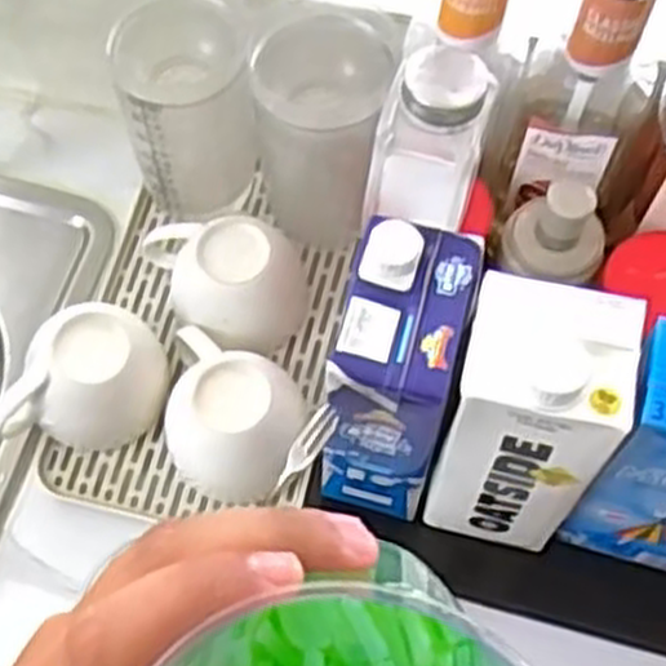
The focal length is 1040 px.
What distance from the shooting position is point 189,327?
2.191ft

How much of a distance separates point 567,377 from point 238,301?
248 mm

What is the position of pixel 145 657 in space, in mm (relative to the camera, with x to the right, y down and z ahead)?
(-38, 66, 206)

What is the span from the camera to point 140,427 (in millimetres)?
652

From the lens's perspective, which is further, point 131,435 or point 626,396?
point 131,435

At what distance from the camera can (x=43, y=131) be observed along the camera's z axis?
0.78m

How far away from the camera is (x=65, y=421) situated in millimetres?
648

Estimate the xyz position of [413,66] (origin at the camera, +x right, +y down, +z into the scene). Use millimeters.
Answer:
(39, -133, 524)

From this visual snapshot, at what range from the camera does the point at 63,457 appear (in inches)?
25.97

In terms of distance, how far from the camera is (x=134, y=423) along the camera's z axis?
64.8 centimetres

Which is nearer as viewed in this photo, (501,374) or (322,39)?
(501,374)

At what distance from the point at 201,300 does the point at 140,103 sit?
0.432ft

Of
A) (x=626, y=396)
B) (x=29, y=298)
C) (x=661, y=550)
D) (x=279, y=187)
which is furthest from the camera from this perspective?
(x=29, y=298)

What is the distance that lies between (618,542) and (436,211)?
21.8 centimetres

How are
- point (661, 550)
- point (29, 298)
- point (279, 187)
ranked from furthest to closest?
point (29, 298) → point (279, 187) → point (661, 550)

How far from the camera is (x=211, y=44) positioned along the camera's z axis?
0.63 m

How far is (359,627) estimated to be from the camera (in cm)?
30.5

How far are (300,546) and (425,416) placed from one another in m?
0.27

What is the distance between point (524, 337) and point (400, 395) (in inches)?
2.49

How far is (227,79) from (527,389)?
257 millimetres

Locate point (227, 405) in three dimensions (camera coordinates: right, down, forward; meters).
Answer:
(-0.063, 0.043, 0.613)

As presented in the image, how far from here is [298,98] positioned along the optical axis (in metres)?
0.64

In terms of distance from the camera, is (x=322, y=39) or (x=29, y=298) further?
(x=29, y=298)
